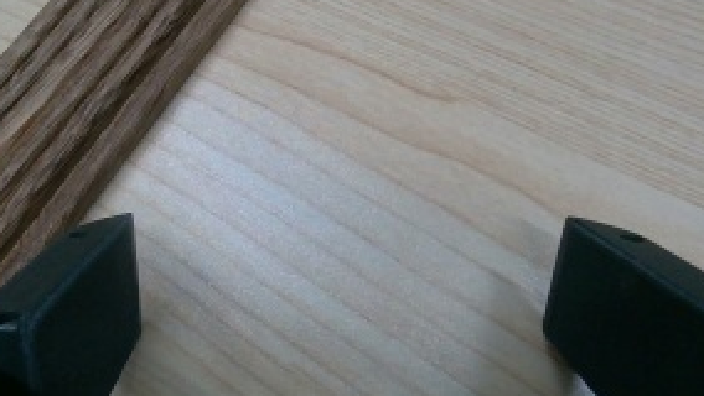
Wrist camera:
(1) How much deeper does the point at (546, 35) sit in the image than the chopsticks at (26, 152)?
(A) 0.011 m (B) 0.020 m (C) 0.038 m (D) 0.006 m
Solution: C
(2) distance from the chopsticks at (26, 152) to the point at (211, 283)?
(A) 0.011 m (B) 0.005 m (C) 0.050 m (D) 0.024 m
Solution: C
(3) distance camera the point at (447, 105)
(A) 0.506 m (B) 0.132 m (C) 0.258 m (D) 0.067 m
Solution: B
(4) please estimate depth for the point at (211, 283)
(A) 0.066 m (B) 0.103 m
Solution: B
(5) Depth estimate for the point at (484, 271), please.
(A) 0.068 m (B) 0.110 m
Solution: B
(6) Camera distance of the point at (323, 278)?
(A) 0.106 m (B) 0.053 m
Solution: A
